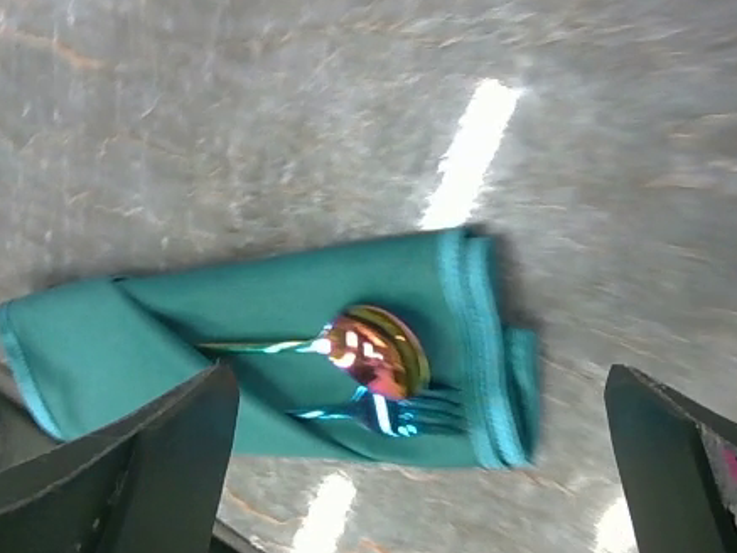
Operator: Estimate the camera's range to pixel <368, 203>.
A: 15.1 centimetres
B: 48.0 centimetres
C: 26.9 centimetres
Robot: C
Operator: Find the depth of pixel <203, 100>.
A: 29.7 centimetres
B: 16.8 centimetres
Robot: A
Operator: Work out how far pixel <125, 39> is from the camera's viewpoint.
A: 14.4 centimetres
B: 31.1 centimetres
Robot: B
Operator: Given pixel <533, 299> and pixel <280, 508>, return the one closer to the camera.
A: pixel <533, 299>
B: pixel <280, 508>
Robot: A
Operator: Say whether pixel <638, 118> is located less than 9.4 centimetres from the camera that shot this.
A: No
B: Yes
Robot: A
